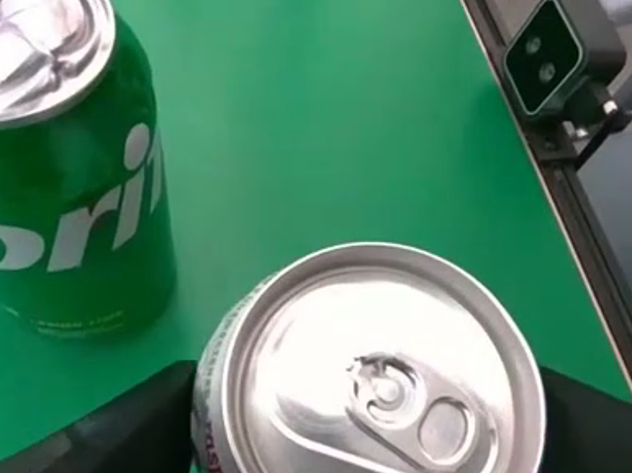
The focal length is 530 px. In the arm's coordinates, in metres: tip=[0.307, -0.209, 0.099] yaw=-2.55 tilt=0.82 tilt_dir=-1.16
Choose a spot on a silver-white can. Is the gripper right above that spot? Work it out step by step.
Silver-white can: pixel (380, 401)
Going straight down, the gripper lands at: (360, 385)
Gap right in the picture ≈ -0.003 m
Gap up in the picture ≈ -0.010 m
Picture right, in the arm's axes = (cos(yaw), sin(yaw)) = (cos(-2.55), sin(-2.55)) = (-0.830, -0.558)
Picture up, in the arm's axes = (-sin(yaw), cos(yaw)) = (0.558, -0.830)
Move = gap right × picture right + gap up × picture up = -0.003 × (-0.830, -0.558) + (-0.010) × (0.558, -0.830) = (-0.003, 0.010) m
New position = tip + move = (0.307, -0.209) + (-0.003, 0.010) = (0.304, -0.199) m
Length of the move = √((-0.003)² + 0.010²) = 0.010 m
Lined up (within 0.02 m)? 0.010 < 0.02, so yes
